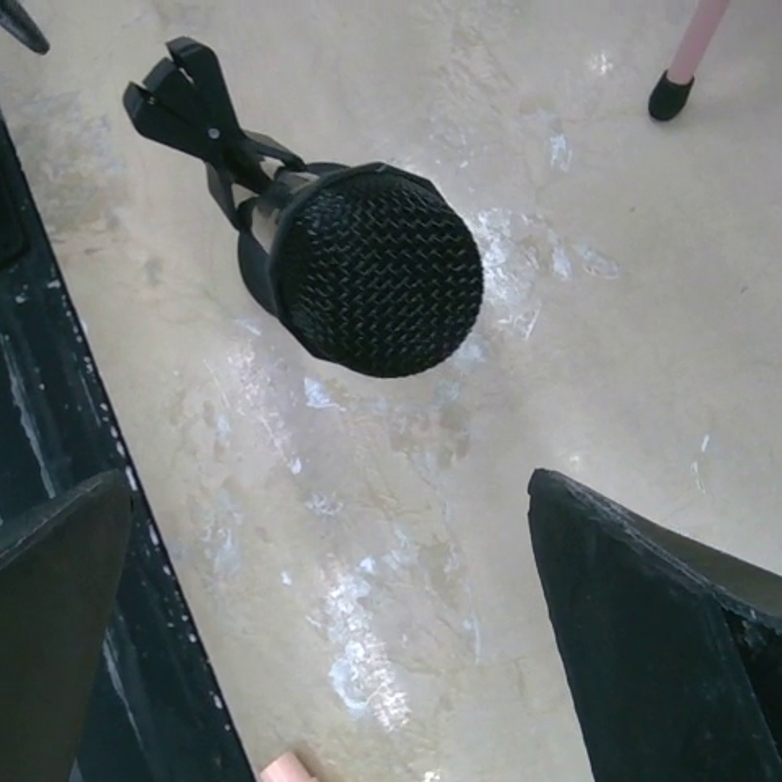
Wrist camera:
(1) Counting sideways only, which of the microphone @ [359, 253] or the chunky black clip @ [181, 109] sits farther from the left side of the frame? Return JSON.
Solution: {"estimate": "the microphone"}
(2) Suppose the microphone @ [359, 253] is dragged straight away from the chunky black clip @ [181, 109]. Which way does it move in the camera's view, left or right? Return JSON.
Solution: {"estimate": "right"}
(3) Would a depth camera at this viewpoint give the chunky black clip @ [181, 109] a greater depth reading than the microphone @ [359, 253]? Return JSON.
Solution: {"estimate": "yes"}
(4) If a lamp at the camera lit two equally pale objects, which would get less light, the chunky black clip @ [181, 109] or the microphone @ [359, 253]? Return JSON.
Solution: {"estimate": "the chunky black clip"}
